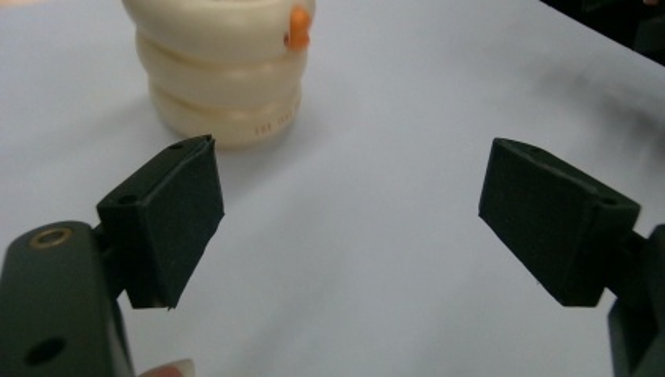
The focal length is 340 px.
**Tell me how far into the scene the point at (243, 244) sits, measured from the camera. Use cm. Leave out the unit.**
19.3

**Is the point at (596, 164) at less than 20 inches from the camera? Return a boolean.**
true

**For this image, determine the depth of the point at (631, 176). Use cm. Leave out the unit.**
30.4

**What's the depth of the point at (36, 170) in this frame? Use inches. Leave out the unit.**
7.6

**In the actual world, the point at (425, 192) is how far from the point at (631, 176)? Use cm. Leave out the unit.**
21.3

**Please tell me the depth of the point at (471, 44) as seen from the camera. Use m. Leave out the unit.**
0.384

